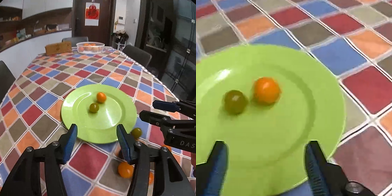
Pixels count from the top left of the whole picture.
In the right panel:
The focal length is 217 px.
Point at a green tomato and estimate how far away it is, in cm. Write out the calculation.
Position in the image: (234, 102)
Edge pixels: (232, 115), (237, 90)
Size in the image = √((237 - 232)² + (115 - 90)²) = 25 px
Physical size ≈ 2.9 cm
Depth = focal length × physical size / size in the image = 217 × 2.9 / 25 = 25.2 cm
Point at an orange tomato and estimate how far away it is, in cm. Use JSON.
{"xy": [266, 90], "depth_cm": 24.6}
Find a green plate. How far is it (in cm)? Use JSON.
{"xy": [298, 126], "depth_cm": 23.2}
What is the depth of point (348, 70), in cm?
29.4
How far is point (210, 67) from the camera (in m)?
0.300
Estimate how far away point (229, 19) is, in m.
0.431
